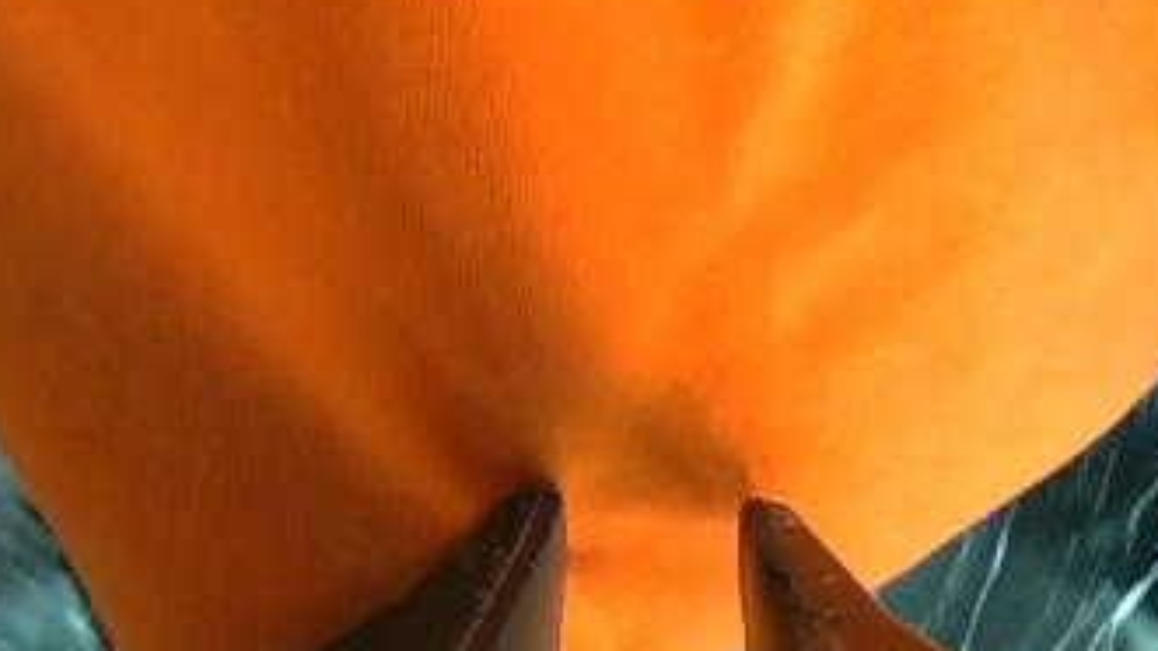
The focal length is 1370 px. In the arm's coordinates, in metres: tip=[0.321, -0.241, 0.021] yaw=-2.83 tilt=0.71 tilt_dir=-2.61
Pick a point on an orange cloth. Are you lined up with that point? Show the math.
Orange cloth: at (638, 8)
Where the gripper would land, going straight down: (605, 502)
Offset right in the picture ≈ 0.005 m
Offset up in the picture ≈ 0.058 m
Picture right, in the arm's axes = (cos(yaw), sin(yaw)) = (cos(-2.83), sin(-2.83)) = (-0.952, -0.307)
Picture up, in the arm's axes = (-sin(yaw), cos(yaw)) = (0.307, -0.952)
Move = offset right × picture right + offset up × picture up = 0.005 × (-0.952, -0.307) + 0.058 × (0.307, -0.952) = (0.013, -0.057) m
New position = tip + move = (0.321, -0.241) + (0.013, -0.057) = (0.334, -0.298) m
Length of the move = √(0.013² + (-0.057)²) = 0.058 m
Lined up (within 0.02 m)? 0.058 ≥ 0.02, so no
